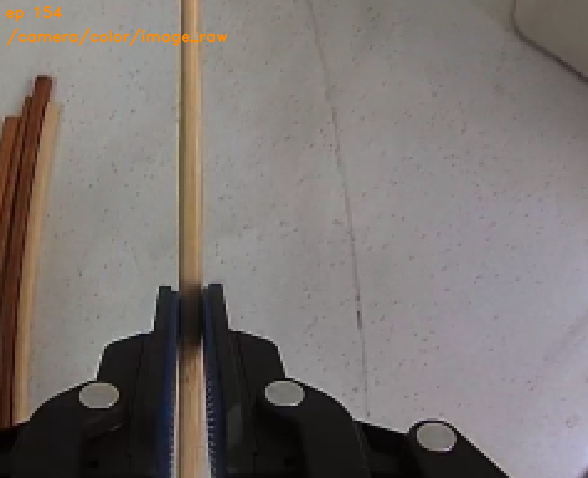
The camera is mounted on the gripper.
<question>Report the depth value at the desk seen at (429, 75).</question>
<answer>21.3 cm</answer>
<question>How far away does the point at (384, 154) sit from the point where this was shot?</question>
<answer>21.0 cm</answer>
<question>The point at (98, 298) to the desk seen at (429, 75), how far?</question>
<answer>17.9 cm</answer>
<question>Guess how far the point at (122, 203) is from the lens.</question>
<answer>20.5 cm</answer>
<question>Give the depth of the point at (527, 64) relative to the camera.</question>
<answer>21.5 cm</answer>
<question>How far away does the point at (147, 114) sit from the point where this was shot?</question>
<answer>20.8 cm</answer>
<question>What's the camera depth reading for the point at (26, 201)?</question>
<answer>19.9 cm</answer>
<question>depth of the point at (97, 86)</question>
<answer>20.8 cm</answer>
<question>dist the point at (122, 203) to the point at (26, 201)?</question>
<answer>4.6 cm</answer>
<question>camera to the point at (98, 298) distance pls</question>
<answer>20.1 cm</answer>
